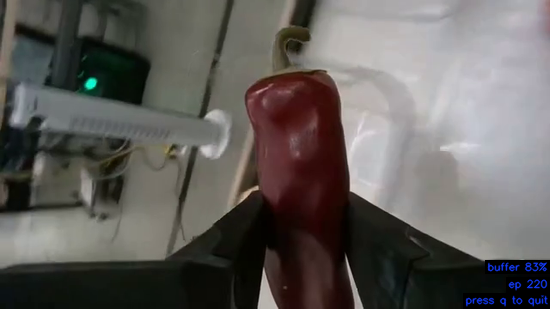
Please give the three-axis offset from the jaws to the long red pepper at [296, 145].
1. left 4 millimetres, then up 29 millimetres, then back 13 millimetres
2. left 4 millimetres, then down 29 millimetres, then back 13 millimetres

1.

